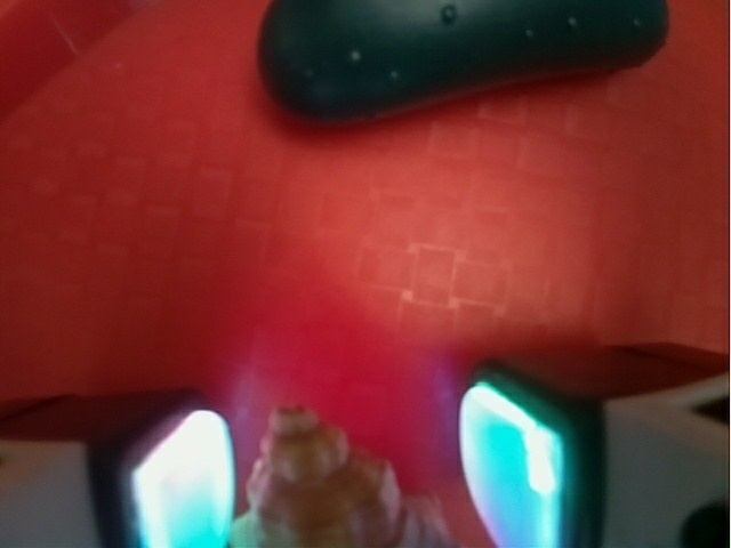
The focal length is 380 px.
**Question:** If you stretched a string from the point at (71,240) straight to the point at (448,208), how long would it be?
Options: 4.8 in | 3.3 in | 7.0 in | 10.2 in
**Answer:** 3.3 in

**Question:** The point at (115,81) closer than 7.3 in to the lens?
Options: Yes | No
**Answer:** Yes

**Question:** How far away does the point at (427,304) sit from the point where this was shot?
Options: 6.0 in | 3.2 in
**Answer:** 3.2 in

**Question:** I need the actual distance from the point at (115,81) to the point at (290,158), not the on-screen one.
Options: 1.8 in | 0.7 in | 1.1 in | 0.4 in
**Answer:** 1.8 in

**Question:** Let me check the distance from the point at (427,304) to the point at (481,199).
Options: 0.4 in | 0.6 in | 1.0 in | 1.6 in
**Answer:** 1.0 in

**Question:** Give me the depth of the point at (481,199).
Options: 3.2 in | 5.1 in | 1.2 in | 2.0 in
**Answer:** 3.2 in

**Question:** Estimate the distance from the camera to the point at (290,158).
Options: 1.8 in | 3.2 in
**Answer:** 3.2 in

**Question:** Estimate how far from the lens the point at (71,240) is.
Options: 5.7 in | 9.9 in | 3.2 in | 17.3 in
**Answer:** 3.2 in

